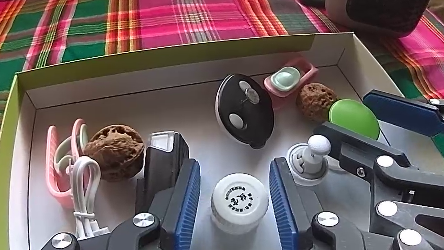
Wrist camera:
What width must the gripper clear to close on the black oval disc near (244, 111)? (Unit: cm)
I'd say 4.1 centimetres.
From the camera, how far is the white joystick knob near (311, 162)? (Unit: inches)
5.5 inches, roughly.
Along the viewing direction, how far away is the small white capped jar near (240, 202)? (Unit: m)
It's 0.122 metres away.
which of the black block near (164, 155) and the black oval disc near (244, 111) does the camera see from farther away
The black oval disc is farther.
